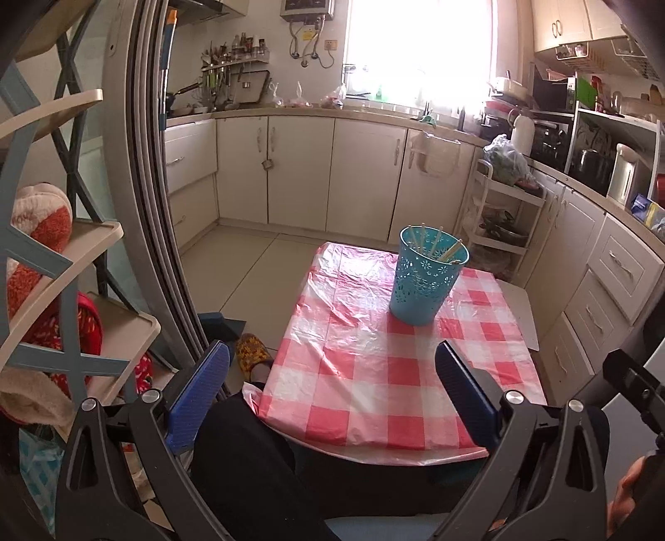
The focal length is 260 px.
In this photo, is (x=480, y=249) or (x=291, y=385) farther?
(x=480, y=249)

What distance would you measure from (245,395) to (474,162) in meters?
1.384

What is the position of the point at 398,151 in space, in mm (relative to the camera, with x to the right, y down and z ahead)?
(347, -602, 1173)

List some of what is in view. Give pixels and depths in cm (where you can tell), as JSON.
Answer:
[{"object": "shelf rack", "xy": [62, 271]}, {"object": "teal perforated holder", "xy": [428, 279], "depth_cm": 40.3}]

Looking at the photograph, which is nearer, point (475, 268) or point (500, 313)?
point (500, 313)

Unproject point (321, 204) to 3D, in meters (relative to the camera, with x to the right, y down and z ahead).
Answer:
(-0.052, -0.375, 1.431)

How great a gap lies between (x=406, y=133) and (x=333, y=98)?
563mm

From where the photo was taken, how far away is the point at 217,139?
4.216 ft

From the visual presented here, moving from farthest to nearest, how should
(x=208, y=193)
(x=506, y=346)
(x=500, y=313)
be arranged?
(x=208, y=193) → (x=500, y=313) → (x=506, y=346)

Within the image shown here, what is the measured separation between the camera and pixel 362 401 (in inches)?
13.24

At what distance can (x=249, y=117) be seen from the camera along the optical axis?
1.193 meters

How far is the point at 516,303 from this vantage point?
80.5 centimetres

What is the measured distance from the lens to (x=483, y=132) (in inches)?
51.54

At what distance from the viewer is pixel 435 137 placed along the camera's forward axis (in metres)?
0.967

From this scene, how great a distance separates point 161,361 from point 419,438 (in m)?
0.482

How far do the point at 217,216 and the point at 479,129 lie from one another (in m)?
1.923

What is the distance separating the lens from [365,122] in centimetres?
112.7

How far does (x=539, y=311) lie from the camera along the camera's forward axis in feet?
2.959
